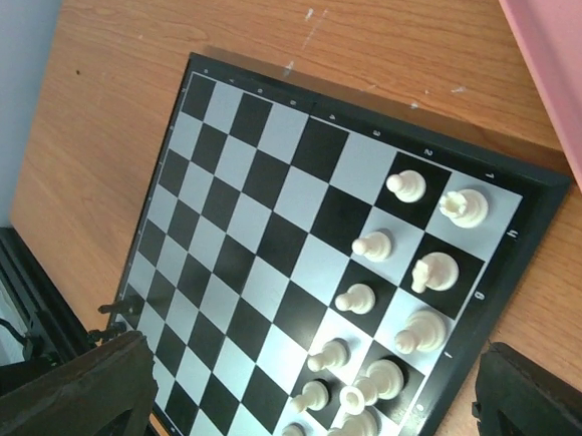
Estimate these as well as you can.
How much farther forward along the tool axis is the board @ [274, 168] than the fingertips?
[A] 0.034 meters
[B] 0.058 meters
[C] 0.171 meters
[D] 0.100 meters
C
distance gripper fingertips→the pink tray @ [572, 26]?
[A] 0.101 meters
[B] 0.184 meters
B
Find the left/right offset of the board relative to the tips of the gripper.
[A] right by 0.029 meters
[B] left by 0.029 meters
B
